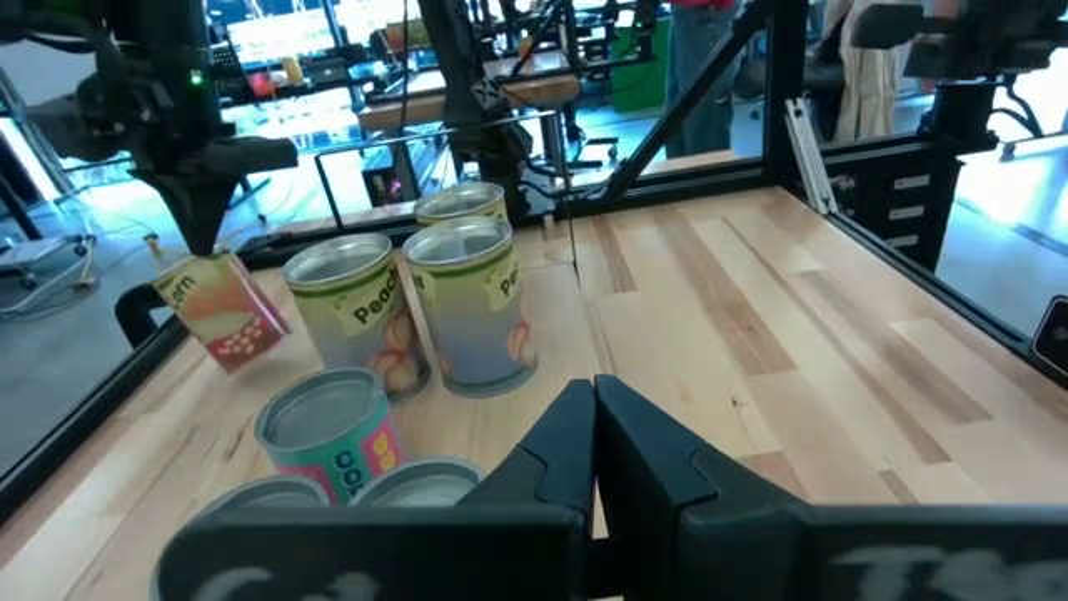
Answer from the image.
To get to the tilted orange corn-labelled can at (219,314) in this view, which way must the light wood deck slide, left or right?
left

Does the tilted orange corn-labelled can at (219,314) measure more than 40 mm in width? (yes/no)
yes

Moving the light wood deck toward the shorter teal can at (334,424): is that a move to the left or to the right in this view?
left

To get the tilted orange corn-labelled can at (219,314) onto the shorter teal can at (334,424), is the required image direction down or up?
down

